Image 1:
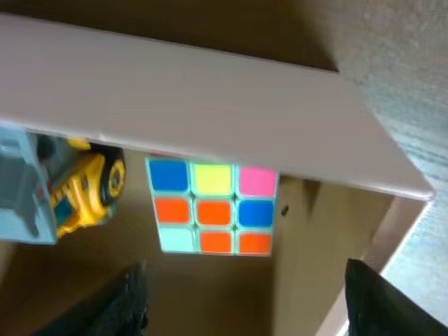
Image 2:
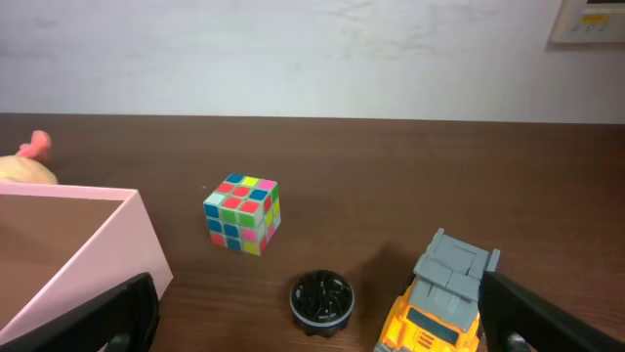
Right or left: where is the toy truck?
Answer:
right
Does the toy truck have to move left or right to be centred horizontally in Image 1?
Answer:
right
